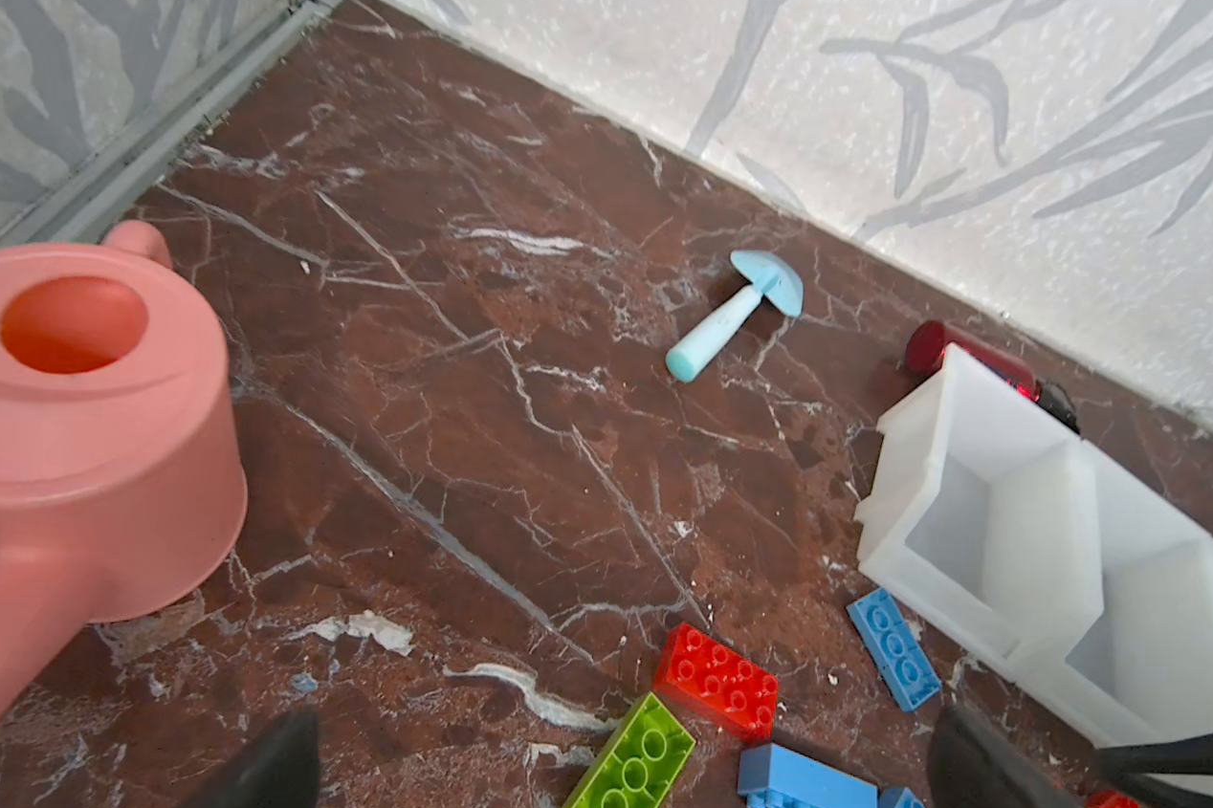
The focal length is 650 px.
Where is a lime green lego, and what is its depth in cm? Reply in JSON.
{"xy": [621, 792], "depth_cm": 29.9}
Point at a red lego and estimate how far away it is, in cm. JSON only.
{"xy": [711, 680], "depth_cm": 34.3}
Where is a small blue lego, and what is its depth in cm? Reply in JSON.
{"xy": [876, 616], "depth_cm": 41.9}
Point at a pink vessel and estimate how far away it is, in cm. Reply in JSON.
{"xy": [34, 393], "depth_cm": 19.9}
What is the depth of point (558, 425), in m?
0.412
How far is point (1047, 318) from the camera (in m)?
0.736
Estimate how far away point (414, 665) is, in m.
0.311
